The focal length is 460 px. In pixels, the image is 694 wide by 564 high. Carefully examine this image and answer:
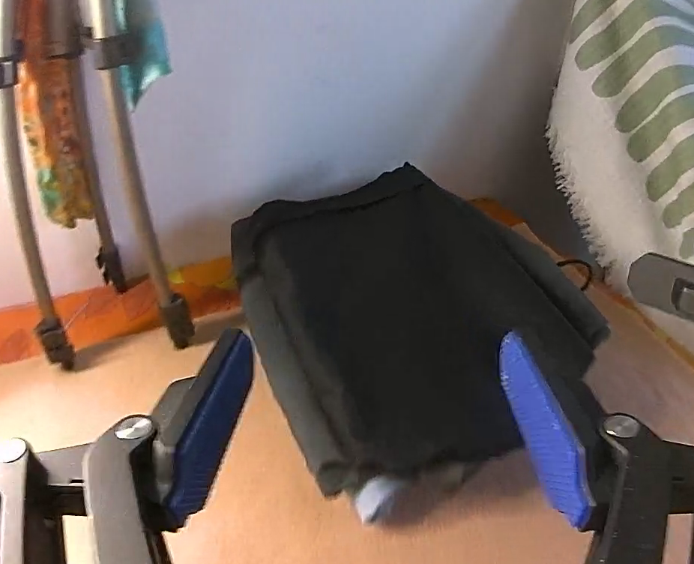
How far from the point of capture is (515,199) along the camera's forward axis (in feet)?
2.270

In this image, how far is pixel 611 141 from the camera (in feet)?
1.525

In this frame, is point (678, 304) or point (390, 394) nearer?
point (678, 304)

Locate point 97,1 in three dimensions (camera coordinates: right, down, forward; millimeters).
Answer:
(-153, -157, 208)

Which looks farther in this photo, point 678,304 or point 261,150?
point 261,150

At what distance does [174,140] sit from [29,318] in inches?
9.09

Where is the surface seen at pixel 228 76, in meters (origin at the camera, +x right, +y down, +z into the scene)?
(-0.108, -0.177, 0.371)

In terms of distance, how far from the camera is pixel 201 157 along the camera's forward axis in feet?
1.339

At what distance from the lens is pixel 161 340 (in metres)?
0.389

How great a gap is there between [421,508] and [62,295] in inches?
15.15

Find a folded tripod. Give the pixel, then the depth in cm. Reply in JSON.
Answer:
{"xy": [115, 53], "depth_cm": 23.1}

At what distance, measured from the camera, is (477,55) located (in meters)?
0.485

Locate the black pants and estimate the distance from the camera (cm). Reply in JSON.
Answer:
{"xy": [410, 316], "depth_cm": 32.9}

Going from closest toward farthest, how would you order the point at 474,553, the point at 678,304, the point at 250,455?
the point at 678,304, the point at 474,553, the point at 250,455

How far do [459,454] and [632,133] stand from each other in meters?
0.429

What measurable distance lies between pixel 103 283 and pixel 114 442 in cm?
41.3

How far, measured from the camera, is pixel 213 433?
3.42 inches

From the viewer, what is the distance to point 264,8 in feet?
1.133

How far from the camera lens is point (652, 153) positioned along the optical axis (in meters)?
0.444
